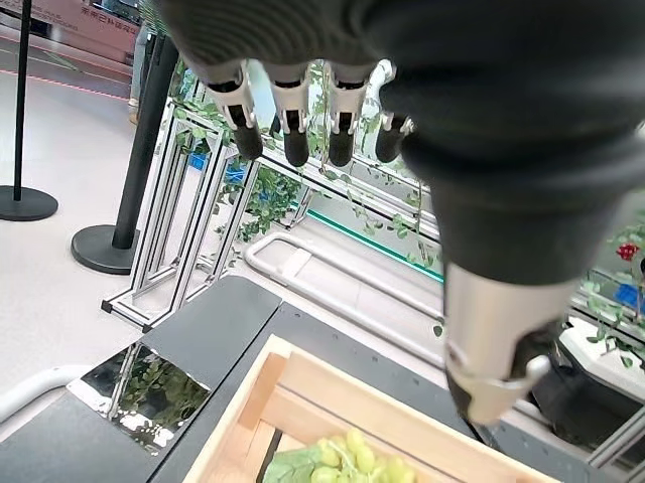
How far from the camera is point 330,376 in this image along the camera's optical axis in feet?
1.270

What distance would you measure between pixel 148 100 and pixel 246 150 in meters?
1.496

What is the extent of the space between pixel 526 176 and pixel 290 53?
5.8 centimetres

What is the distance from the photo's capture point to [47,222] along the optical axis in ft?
5.304

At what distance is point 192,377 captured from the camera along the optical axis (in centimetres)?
45.0

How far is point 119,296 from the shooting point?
138.9cm

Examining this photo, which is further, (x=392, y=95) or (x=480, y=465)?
(x=480, y=465)

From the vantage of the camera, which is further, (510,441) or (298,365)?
(510,441)

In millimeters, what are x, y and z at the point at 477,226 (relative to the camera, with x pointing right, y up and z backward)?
(37, 8, -79)

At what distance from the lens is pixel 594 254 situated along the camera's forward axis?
8.9cm

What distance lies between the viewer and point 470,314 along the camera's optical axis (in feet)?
0.369

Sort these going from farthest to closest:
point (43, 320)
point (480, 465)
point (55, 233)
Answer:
point (55, 233)
point (43, 320)
point (480, 465)

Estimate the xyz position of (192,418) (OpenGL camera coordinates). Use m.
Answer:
(-0.175, -0.204, -0.406)

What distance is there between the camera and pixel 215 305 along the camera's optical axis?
589mm

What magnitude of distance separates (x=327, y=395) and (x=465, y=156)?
0.380 m

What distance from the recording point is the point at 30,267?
1.355 m

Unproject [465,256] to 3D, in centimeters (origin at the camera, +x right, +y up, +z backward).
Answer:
(4.2, 0.1, -9.7)

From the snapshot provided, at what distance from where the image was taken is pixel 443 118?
63mm

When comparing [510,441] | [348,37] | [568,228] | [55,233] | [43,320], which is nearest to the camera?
[348,37]

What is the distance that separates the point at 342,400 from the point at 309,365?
60 millimetres

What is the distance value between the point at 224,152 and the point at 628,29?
1.124 metres

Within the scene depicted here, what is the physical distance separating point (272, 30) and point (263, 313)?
604 millimetres

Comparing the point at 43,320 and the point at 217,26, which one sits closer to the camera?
the point at 217,26
